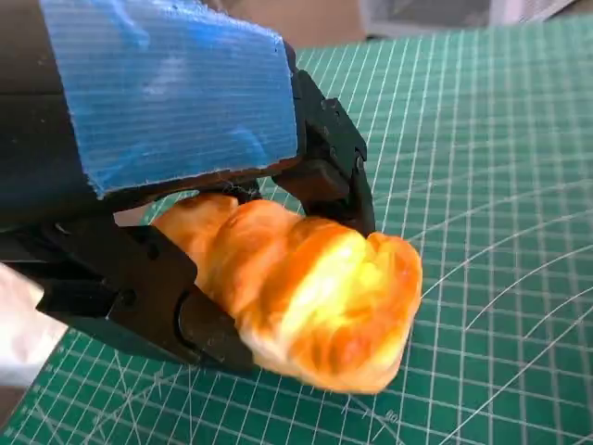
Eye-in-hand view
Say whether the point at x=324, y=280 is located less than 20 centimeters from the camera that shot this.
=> yes
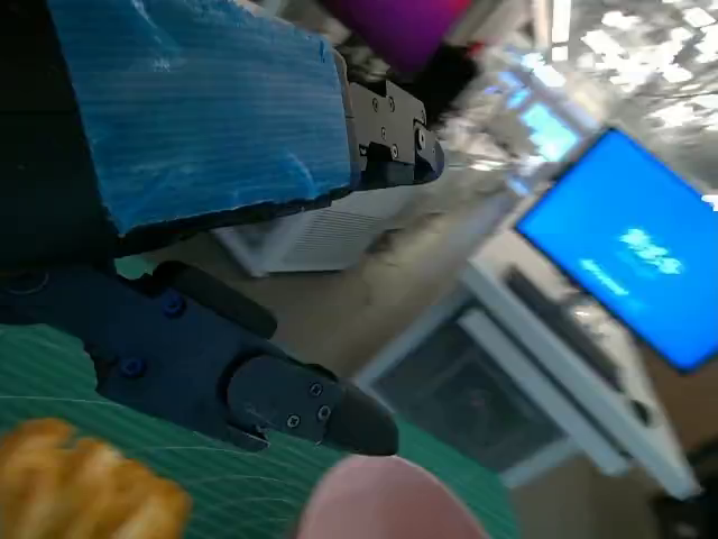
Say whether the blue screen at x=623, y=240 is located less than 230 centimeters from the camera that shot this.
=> yes
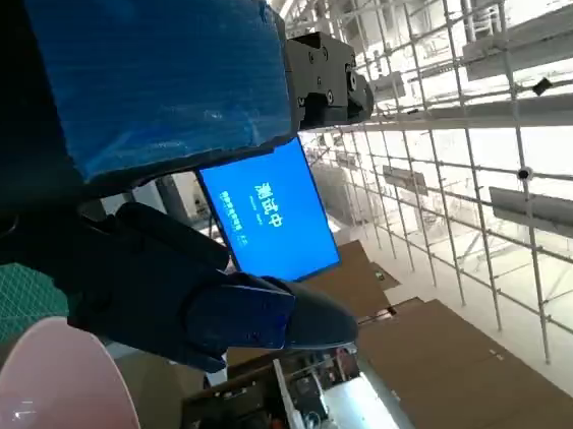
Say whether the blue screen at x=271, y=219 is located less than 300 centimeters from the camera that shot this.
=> yes
